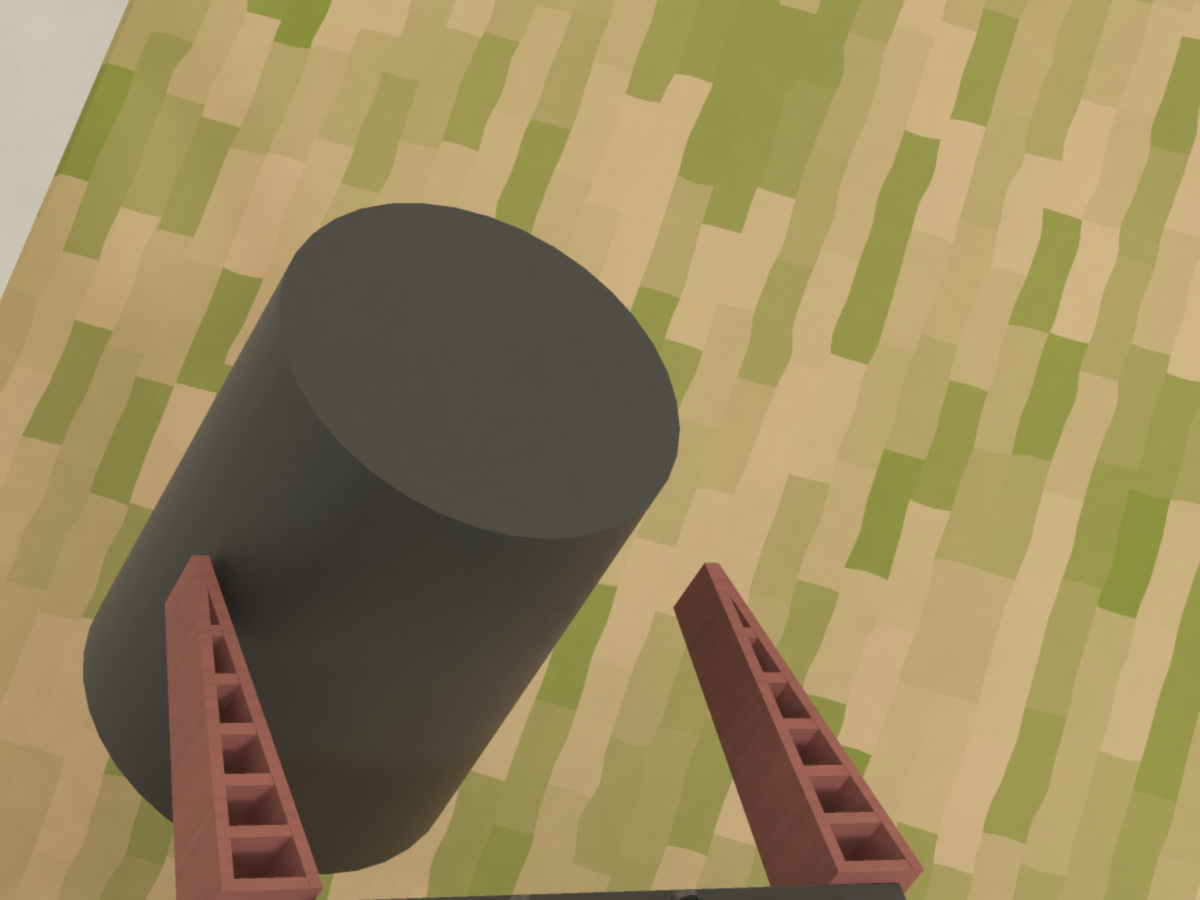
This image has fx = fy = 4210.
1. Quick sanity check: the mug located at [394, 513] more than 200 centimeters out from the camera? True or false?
false
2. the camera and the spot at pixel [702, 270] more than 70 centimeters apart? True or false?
true
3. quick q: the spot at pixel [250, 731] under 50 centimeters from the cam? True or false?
false
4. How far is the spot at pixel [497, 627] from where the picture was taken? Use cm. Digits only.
74.5
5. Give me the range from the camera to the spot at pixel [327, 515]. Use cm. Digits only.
73.0
